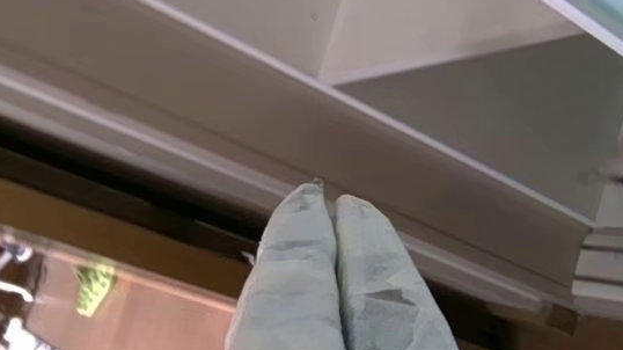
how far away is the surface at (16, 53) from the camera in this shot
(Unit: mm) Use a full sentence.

The camera sees the surface at (16, 53) at a depth of 634 mm.

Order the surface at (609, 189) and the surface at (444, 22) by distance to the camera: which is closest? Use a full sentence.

Looking at the surface at (609, 189) and the surface at (444, 22), the camera sits closer to the surface at (444, 22).

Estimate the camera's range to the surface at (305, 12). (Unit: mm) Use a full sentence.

Judging by eye, the surface at (305, 12) is 762 mm from the camera.

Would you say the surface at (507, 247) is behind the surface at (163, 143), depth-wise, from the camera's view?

yes

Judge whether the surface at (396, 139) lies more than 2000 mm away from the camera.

no

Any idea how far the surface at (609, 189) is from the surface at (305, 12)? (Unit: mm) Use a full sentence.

Measured point to point, the surface at (609, 189) and the surface at (305, 12) are 471 mm apart.

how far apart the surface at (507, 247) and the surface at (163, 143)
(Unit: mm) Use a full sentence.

Measured in 3D, the distance from the surface at (507, 247) to the surface at (163, 143) is 444 mm.

